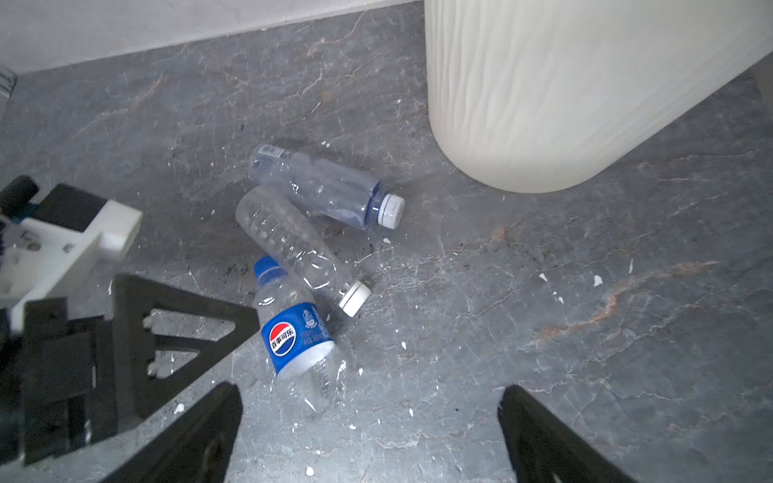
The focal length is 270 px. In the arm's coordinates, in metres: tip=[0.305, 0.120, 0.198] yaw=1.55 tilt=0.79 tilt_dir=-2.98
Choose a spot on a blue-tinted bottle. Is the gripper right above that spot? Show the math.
Blue-tinted bottle: at (326, 188)
Spot straight below the gripper: (401, 355)
Error right in the image ≈ -0.066 m
Error up in the image ≈ 0.154 m
Image right, in the arm's axes = (cos(yaw), sin(yaw)) = (cos(1.55), sin(1.55)) = (0.021, 1.000)
Image up, in the arm's axes = (-sin(yaw), cos(yaw)) = (-1.000, 0.021)
Move = error right * image right + error up * image up = -0.066 * (0.021, 1.000) + 0.154 * (-1.000, 0.021) = (-0.155, -0.063) m
Target = tip + move = (0.305, 0.120) + (-0.155, -0.063) = (0.150, 0.057) m
Length of the move = sqrt((-0.155)^2 + (-0.063)^2) = 0.167 m
Lined up (within 0.02 m)? 0.167 >= 0.02, so no
